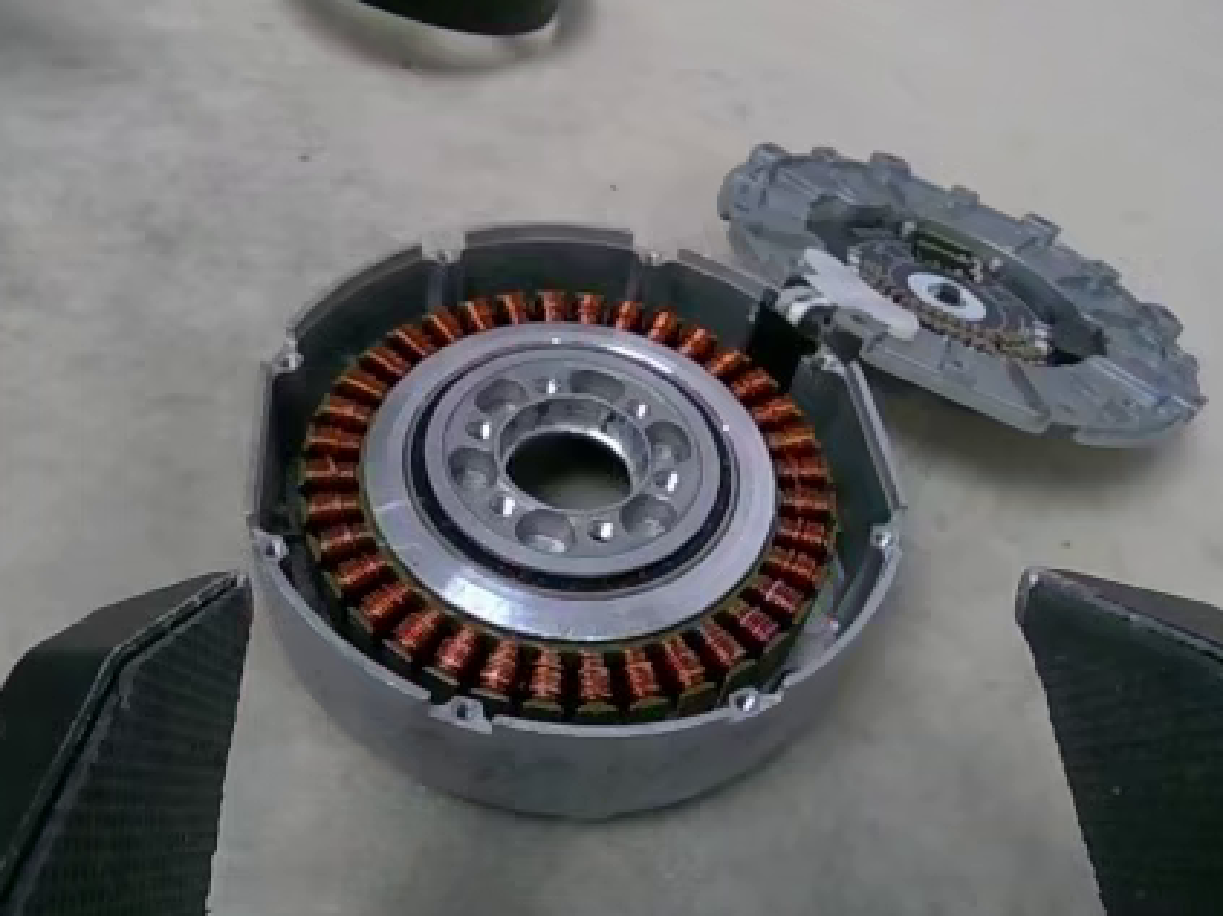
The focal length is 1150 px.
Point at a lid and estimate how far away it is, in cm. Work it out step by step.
Position in the image: (955, 296)
Endpoints: (720, 192), (1202, 396)
Size in pixels = sqrt((1202 - 720)**2 + (396 - 192)**2) = 523 px
Physical size ~ 7.0 cm
Depth = focal length * physical size / size in pixels = 1150 * 7.0 / 523 = 15.4 cm
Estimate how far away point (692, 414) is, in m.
0.134
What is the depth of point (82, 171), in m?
0.170
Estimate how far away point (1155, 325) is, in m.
0.164
